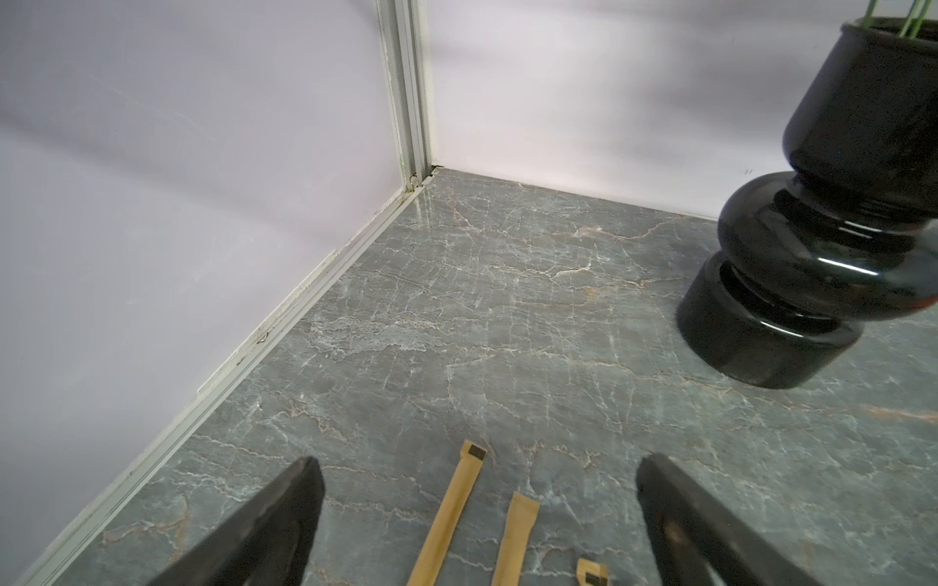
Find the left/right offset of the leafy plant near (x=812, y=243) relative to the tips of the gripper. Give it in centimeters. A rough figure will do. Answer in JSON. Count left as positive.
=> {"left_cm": -18}
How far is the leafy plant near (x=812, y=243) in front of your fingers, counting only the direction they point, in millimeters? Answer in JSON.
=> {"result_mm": 99}
